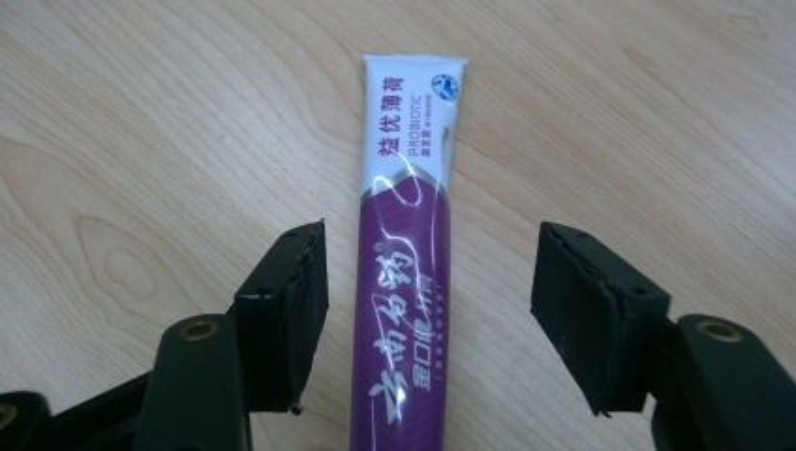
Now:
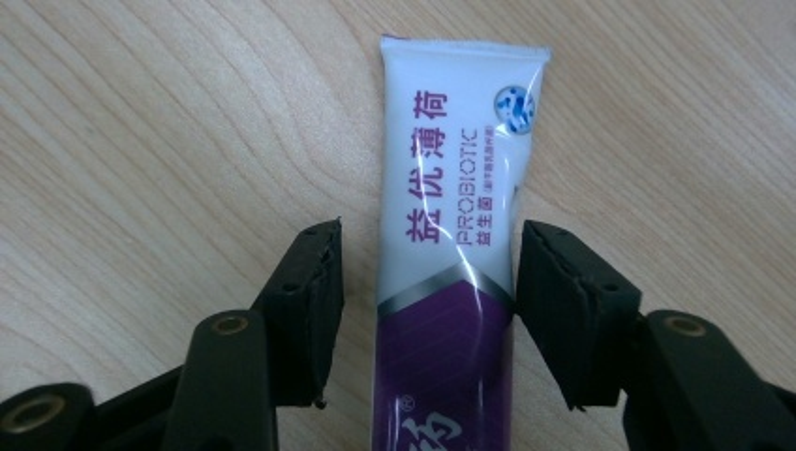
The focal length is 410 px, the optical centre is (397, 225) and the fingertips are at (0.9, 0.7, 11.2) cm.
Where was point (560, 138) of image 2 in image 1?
[479, 111]
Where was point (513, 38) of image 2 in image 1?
[445, 54]
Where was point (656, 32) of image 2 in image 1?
[538, 53]
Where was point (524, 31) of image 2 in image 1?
[454, 52]
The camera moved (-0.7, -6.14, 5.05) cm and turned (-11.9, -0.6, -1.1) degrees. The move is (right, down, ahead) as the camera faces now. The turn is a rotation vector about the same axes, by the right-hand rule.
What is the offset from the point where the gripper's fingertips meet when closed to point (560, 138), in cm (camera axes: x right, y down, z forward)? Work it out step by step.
Same point in image 1: (479, 111)
Lens distortion: small
Without the rotation = (479, 111) rotated by (11.9, 0.6, 1.1) degrees = (494, 14)
Shift in y = 14 - 138 = -124 px
Pixels from centre = 14 - 225 = -211 px
Depth = (focal length × move down - pixels from centre × move ahead) / shift = (410 × (-6.14) - (-211) × 5.05) / (-124) = (-2517.4 - (-1065.55)) / (-124) = -1451.85 / (-124) = 11.7 cm
Right of the camera = (x - centre x) × depth / focal length = (560 - 397) × 11.7 / 410 = 4.7 cm
Down from the camera = (y - centre y) × depth / focal length = (138 - 225) × 11.7 / 410 = -2.5 cm
From the fingertips = (right, down, depth) - fingertips = (4.7, -2.5, 11.7) - (0.9, 0.7, 11.2) = (3.8, -3.2, 0.5) cm
Between the fingers? no
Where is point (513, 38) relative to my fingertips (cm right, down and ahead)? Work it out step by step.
Same point in image 1: (445, 54)
Lens distortion: small
Without the rotation = (445, 54) rotated by (11.9, 0.6, 1.1) degrees = (460, -56)
Shift in y = -56 - 38 = -94 px
Pixels from centre = -56 - 225 = -281 px
Depth = (focal length × move down - pixels from centre × move ahead) / shift = (410 × (-6.14) - (-281) × 5.05) / (-94) = (-2517.4 - (-1419.05)) / (-94) = -1098.35 / (-94) = 11.7 cm
Right of the camera = (x - centre x) × depth / focal length = (513 - 397) × 11.7 / 410 = 3.3 cm
Down from the camera = (y - centre y) × depth / focal length = (38 - 225) × 11.7 / 410 = -5.3 cm
From the fingertips = (right, down, depth) - fingertips = (3.3, -5.3, 11.7) - (0.9, 0.7, 11.2) = (2.4, -6.0, 0.5) cm
Between the fingers? no
